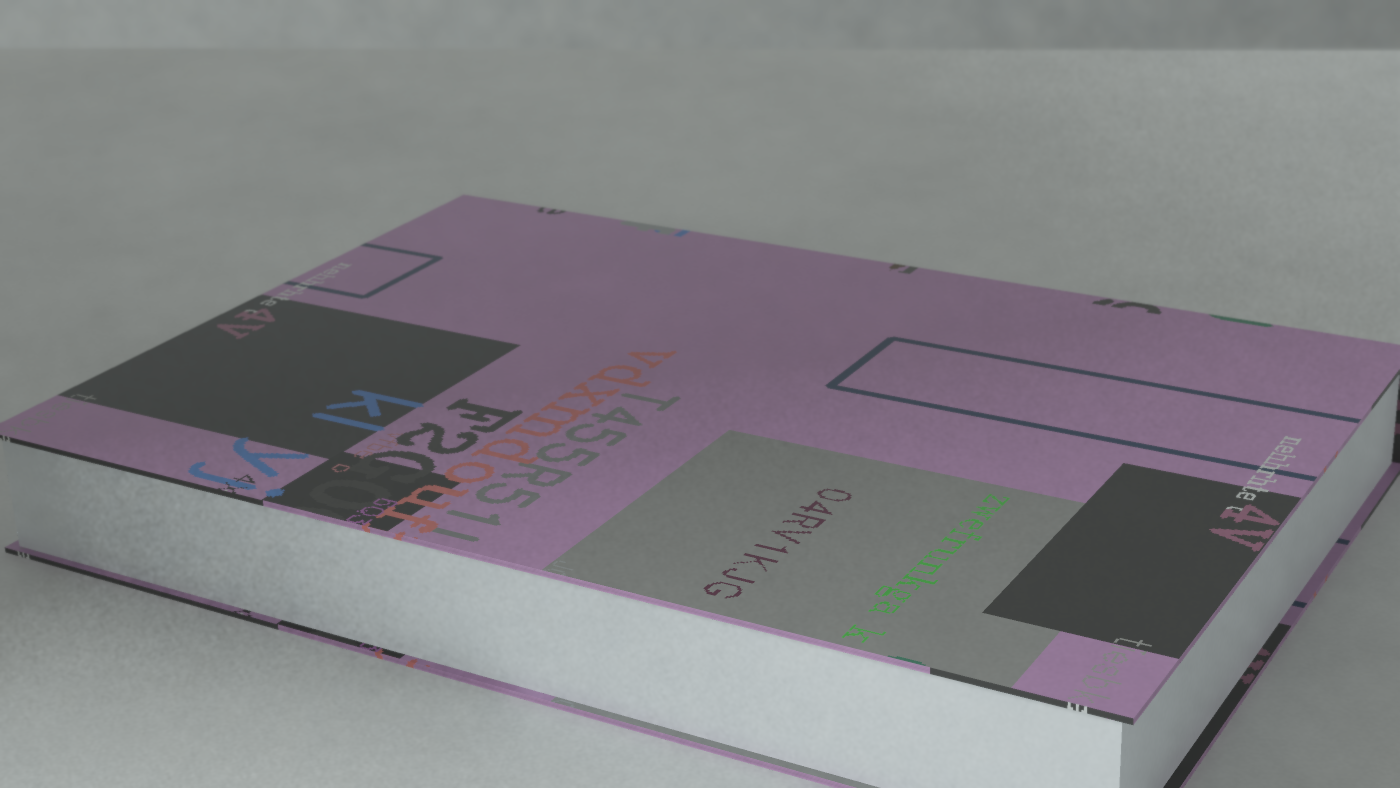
1. How much distance separates the camera from point (1027, 718), in cm?
Its depth is about 29.8 centimetres.
2. What's the camera depth reading for point (590, 513), in cm?
34.6 centimetres from the camera.
3. Which of point (1352, 401) or point (928, 609) is the shorter distance from the camera?
Closer: point (928, 609)
4. camera to point (1266, 645) distance pls
(in cm)
Point (1266, 645) sits about 34.7 centimetres away.
5. Which is nearer to us in this shot, point (1181, 699) or point (1306, 419)?
It looks like point (1181, 699) is nearer.
6. Point (1027, 718) and point (1181, 699): distance, in cm?
~2.7 centimetres
